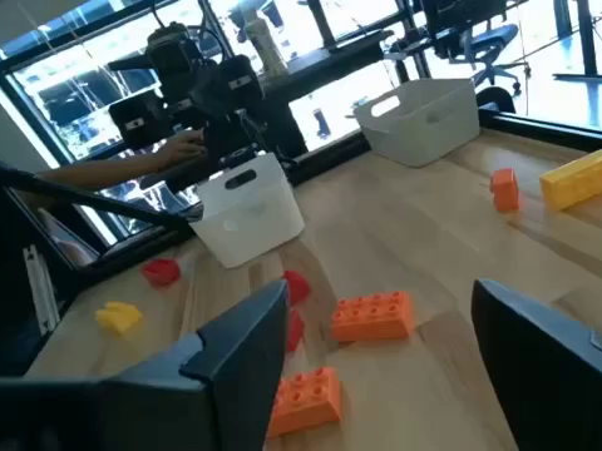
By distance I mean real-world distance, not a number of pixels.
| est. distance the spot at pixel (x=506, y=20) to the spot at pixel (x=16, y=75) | 3.92 m. |
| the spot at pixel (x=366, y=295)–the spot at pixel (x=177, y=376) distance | 0.33 m. |
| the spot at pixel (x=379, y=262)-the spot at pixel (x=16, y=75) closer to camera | The spot at pixel (x=379, y=262). |
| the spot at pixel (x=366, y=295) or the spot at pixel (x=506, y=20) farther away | The spot at pixel (x=506, y=20). |
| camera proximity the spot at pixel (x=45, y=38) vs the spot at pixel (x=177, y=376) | The spot at pixel (x=177, y=376). |
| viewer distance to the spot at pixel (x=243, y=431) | 0.07 m. |
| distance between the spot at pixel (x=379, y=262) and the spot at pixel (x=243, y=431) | 0.35 m. |
